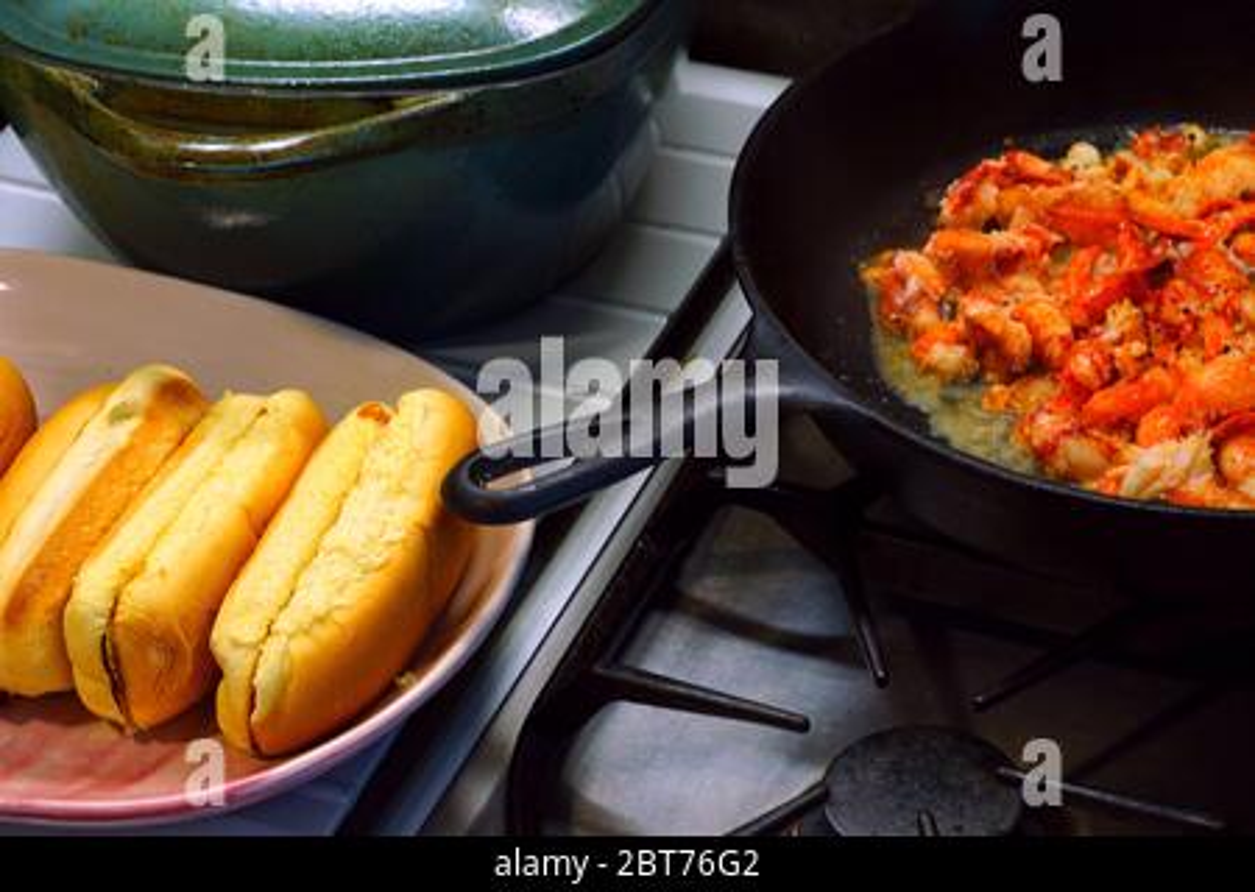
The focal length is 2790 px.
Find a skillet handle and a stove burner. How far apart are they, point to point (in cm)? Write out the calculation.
Skillet handle: at (584, 466), depth: about 98.9 cm
Stove burner: at (921, 787), depth: about 99.3 cm
Difference across the image: about 16.6 cm
Depth difference = 99.3 - 98.9 = 0.4 cm
Distance = sqrt(difference across the image^2 + depth difference^2) = sqrt(16.6^2 + 0.4^2) = 16.6 cm
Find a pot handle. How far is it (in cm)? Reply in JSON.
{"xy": [235, 146], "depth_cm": 113.4}
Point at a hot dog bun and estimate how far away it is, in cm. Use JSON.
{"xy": [344, 575], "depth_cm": 101.7}
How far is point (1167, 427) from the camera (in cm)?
110.5
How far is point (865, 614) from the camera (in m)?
1.08
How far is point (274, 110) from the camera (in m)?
1.15
